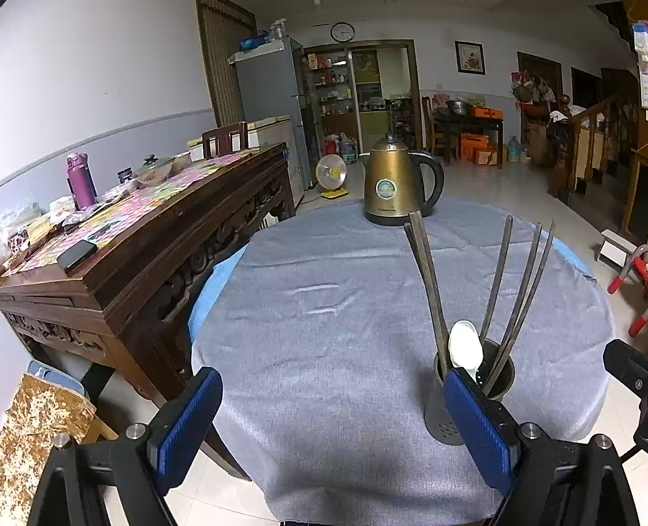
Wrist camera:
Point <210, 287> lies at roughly 59.1 centimetres from the camera.
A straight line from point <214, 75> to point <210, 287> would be 267.9 centimetres long.
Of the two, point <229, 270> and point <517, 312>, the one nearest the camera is point <517, 312>.
